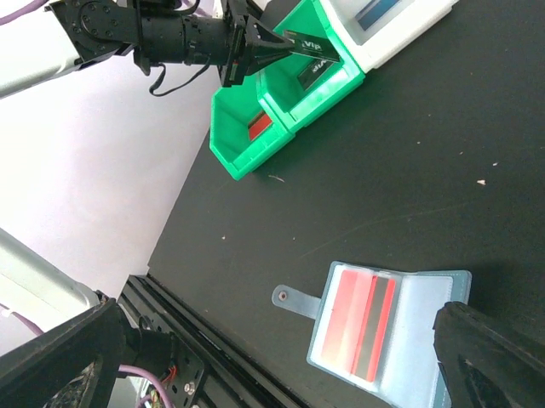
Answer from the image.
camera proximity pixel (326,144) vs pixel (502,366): pixel (502,366)
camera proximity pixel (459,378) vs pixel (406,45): pixel (459,378)
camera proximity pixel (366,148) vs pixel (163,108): pixel (366,148)
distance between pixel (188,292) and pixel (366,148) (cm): 36
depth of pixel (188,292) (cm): 55
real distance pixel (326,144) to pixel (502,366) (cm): 39
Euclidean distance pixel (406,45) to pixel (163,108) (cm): 55
